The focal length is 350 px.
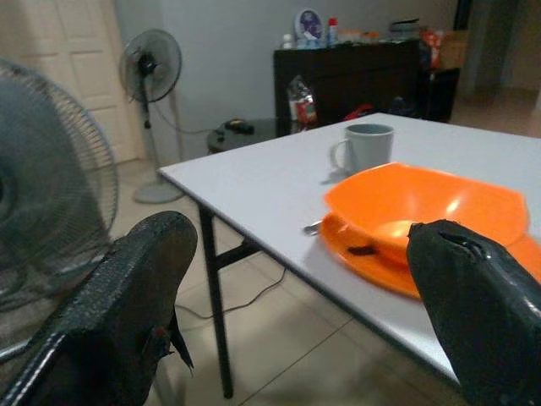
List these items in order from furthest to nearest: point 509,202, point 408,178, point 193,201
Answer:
point 193,201, point 408,178, point 509,202

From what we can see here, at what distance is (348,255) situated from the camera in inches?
13.87

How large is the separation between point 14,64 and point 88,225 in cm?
29.2

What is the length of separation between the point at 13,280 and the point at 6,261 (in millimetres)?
41

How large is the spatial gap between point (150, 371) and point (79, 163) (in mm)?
639

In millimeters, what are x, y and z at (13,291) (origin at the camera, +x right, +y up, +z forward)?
(-502, -169, 662)

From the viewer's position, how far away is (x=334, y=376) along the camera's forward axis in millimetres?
925

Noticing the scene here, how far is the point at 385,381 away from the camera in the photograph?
89.1 cm

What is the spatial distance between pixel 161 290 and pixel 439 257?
0.07 m

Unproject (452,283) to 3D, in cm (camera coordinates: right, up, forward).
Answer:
(4.0, -1.8, 7.6)

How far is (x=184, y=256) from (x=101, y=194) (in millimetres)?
623

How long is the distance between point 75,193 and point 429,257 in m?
0.67

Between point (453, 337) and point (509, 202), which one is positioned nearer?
point (453, 337)

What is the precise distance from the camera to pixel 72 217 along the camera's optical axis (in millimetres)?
632

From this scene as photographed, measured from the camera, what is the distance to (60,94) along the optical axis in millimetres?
584

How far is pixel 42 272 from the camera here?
0.66 m

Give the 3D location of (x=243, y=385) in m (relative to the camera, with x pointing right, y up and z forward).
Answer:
(-0.079, -0.497, 0.938)

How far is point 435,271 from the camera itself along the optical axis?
8.3cm

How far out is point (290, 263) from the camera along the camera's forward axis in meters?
0.38

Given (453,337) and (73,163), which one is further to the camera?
(73,163)

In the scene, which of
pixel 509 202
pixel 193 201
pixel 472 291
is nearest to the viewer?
pixel 472 291

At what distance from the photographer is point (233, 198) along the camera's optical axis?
545 millimetres

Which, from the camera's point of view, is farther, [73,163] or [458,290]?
[73,163]
